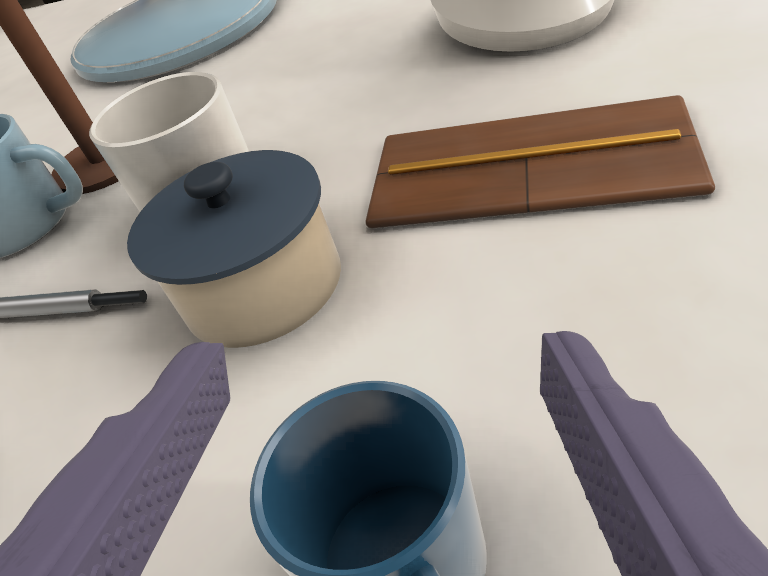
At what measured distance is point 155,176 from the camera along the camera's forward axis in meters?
0.404

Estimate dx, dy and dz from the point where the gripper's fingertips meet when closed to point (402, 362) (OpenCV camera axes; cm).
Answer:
(1.0, 1.7, 15.5)

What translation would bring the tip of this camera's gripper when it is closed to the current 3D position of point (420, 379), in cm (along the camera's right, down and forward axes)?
(1.8, 2.4, 14.5)

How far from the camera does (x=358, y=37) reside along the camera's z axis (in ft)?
2.048

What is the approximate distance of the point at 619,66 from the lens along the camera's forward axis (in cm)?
47.2

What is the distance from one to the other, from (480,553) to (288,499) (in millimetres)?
69

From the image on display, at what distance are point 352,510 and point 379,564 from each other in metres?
0.087

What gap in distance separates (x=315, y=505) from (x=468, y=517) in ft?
0.225

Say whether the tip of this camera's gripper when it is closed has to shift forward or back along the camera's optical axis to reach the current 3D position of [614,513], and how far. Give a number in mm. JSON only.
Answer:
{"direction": "back", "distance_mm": 59}

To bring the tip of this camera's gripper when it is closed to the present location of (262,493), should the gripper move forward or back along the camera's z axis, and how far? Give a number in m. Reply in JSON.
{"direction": "forward", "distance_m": 0.040}

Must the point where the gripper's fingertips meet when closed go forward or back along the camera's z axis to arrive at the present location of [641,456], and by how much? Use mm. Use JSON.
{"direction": "back", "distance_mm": 59}

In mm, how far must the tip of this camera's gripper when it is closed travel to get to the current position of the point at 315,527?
108

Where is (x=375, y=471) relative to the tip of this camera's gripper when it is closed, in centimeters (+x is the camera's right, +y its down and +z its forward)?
(-0.3, 5.3, 9.2)

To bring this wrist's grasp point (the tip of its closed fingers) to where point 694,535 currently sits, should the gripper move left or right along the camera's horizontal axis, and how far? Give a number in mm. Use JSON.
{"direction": "right", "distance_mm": 43}

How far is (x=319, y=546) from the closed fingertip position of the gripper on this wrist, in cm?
11.5

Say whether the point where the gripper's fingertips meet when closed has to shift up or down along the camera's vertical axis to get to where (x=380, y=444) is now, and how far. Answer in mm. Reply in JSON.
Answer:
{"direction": "down", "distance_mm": 40}

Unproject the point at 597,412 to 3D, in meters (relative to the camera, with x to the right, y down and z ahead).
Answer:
(0.041, 0.024, 0.124)

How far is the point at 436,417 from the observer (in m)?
0.210

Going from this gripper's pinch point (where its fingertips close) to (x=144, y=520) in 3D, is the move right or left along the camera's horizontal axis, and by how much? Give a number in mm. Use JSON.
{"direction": "left", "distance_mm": 41}

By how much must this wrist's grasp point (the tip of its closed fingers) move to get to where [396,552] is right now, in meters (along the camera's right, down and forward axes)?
(0.005, 0.081, 0.081)
